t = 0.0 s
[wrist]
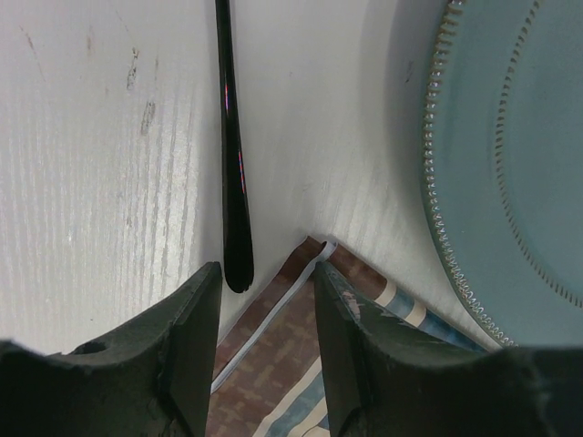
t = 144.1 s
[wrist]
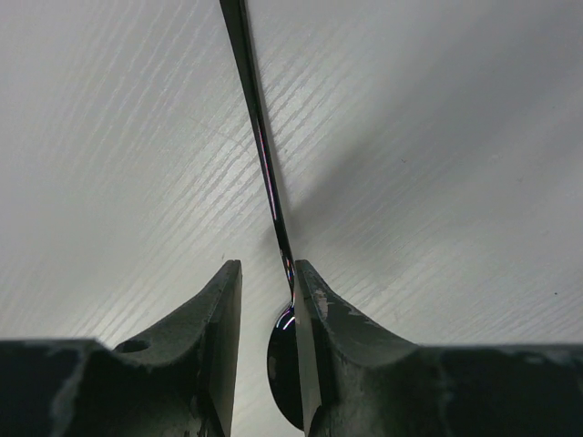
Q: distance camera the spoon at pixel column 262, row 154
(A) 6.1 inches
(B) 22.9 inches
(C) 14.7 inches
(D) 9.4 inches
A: (A)
